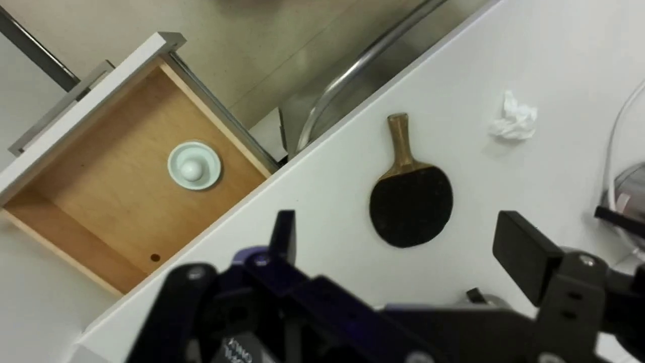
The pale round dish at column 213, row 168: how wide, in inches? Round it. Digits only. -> 4
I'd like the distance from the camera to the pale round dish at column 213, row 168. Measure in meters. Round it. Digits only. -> 0.75
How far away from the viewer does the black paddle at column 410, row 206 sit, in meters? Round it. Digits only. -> 0.65
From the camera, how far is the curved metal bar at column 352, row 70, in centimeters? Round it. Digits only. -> 68
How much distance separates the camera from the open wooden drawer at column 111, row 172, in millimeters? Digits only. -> 718
